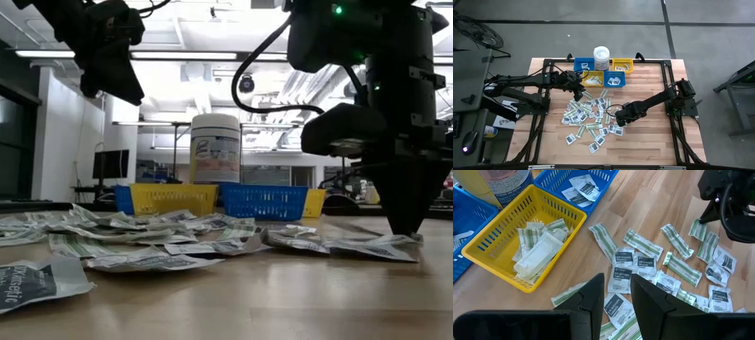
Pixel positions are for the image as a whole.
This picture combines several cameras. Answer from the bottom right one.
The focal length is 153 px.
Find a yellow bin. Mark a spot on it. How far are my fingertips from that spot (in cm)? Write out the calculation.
Where the fingertips would meet: at (619, 282), depth ≈ 11.0 cm
Yellow bin: at (500, 233), depth ≈ 24.5 cm
Ahead = object depth - fingertip depth = 24.5 - 11.0 = 13.5 cm
Right of the fingertips ≈ -17.9 cm
Down from the fingertips ≈ -5.5 cm
Straight-line distance = sqrt(ahead^2 + right^2 + down^2) = sqrt(13.5^2 + (-17.9)^2 + (-5.5)^2) = 23.1 cm
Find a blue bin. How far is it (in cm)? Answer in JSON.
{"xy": [600, 180], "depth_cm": 35.6}
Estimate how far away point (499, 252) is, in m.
0.257
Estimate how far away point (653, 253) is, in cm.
31.9
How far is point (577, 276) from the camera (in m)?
0.276
